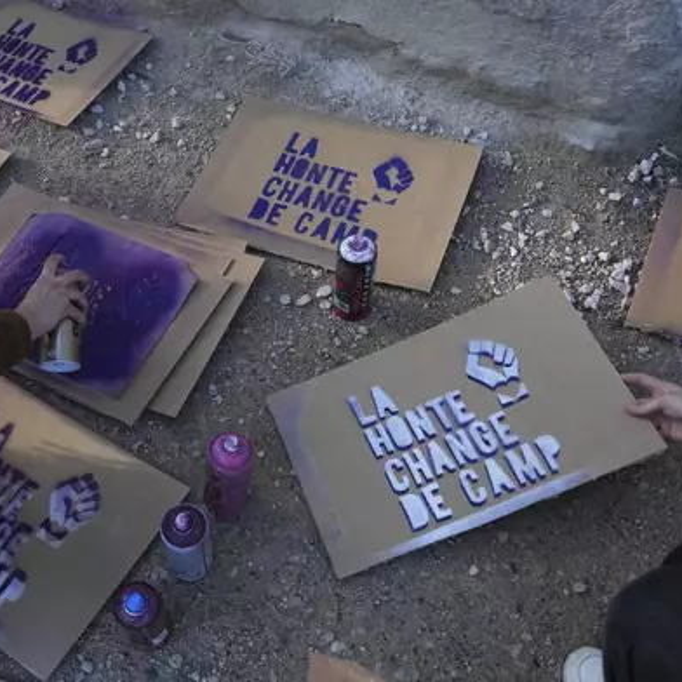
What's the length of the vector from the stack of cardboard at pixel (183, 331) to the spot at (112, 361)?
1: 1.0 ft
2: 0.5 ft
2
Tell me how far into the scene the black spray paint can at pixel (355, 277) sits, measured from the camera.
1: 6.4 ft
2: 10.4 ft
2
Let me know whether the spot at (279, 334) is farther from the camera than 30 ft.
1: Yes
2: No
2
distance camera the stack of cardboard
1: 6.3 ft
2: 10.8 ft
2
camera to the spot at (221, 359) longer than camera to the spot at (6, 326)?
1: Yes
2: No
1
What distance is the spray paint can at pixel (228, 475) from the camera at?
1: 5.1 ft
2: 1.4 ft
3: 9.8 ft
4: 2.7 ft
3
